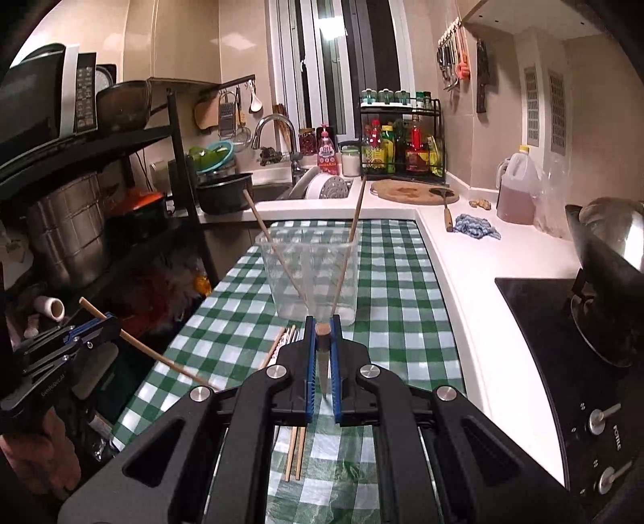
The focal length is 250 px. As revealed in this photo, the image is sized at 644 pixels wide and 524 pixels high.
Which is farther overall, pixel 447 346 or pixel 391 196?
pixel 391 196

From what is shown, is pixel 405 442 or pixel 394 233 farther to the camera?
pixel 394 233

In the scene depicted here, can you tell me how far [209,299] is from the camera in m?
0.489

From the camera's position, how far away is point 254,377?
0.246 feet

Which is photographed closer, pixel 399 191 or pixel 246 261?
pixel 246 261

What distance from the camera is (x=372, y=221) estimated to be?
2.547 ft

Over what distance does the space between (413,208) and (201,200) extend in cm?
71.4

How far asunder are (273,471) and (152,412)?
0.201 m

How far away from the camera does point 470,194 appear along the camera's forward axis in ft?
2.428

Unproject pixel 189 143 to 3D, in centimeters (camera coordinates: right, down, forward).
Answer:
(-78.7, -71.5, 119.1)

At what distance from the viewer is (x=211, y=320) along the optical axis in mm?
430

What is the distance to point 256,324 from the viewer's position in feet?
1.376

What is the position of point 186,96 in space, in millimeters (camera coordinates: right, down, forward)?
(-793, -983, 1045)

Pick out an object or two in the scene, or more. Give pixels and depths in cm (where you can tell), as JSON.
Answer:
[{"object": "white counter", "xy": [463, 250], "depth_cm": 47.4}, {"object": "sink", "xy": [277, 189], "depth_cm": 116.3}, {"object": "clear plastic container", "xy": [312, 274]}]

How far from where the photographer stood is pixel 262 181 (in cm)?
131.1

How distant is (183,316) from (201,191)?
51.9 centimetres

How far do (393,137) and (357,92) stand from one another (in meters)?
0.372

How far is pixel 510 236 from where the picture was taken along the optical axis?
0.519 m
